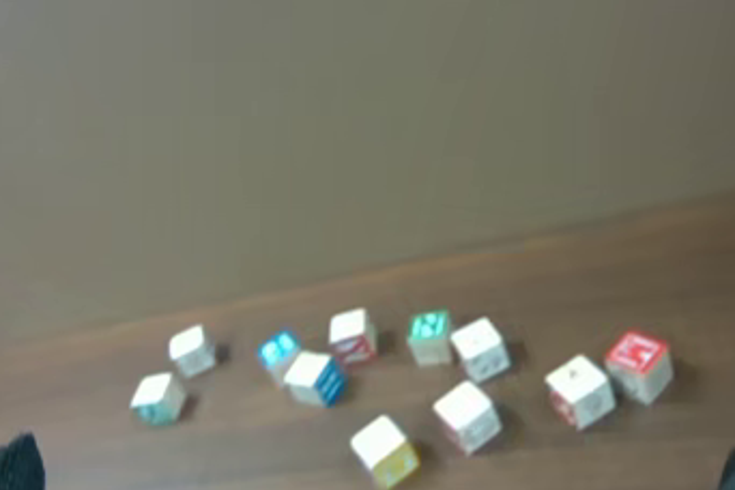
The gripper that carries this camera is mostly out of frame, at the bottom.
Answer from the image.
Estimate the left/right move needed to align the gripper with the pale whitish wooden letter cube at (581, 385). [centimetres]

12.8 cm right

How far to go forward till I'm level with the pale whitish wooden letter cube at (581, 385)? [centimetres]

about 29.6 cm

